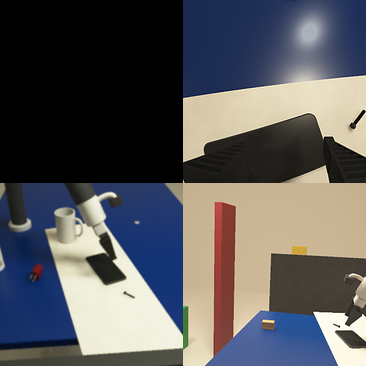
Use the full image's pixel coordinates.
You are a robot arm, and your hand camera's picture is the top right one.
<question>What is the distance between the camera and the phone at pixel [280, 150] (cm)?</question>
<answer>About 19.2 centimeters</answer>
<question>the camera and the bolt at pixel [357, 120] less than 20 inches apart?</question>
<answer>Yes</answer>
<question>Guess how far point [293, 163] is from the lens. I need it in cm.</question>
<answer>About 18.8 centimeters</answer>
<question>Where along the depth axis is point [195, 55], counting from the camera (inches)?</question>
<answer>About 9.1 inches</answer>
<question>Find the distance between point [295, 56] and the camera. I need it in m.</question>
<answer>About 0.240 meters</answer>
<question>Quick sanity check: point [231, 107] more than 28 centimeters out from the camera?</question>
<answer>No</answer>
